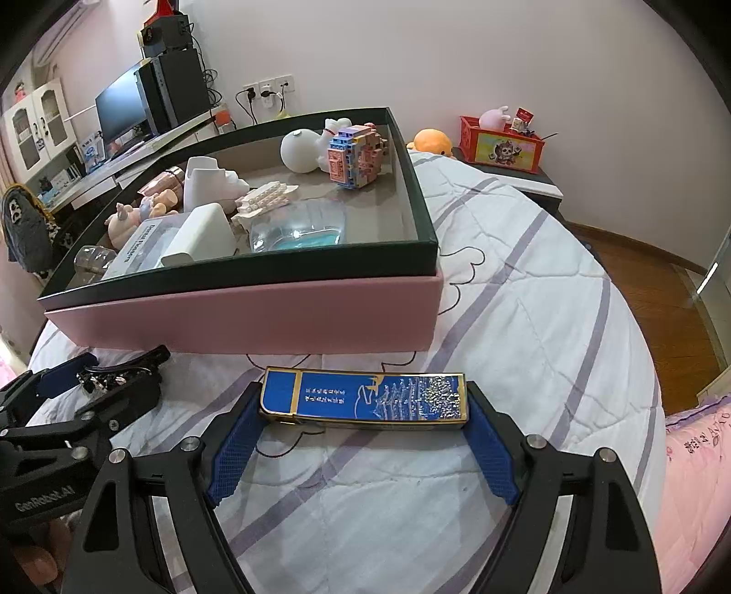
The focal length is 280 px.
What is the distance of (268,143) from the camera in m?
0.249

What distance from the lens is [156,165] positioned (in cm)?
23.8

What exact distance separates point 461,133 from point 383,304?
129.8 centimetres

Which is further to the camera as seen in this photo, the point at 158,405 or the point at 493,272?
the point at 493,272

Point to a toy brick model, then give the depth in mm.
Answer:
[356,157], 190 mm

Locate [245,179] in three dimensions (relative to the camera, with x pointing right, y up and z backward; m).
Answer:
(-0.123, 0.143, -0.259)

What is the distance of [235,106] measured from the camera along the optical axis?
987 mm

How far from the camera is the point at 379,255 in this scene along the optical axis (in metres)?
0.086

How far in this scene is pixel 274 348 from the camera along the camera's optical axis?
0.409ft

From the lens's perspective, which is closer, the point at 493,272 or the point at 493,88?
the point at 493,272

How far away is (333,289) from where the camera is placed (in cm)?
9.4

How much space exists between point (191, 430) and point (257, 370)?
0.046 meters

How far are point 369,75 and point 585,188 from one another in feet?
4.029

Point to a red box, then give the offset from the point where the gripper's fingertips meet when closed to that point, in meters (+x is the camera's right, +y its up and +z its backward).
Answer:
(502, 144), offset (0.551, 0.690, -0.714)

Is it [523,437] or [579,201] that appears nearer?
[523,437]

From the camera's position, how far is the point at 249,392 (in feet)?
0.330

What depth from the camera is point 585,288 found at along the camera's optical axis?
136 mm

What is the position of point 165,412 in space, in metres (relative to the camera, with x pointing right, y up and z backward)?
(-0.100, -0.051, -0.113)

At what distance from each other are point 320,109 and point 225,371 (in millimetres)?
1300
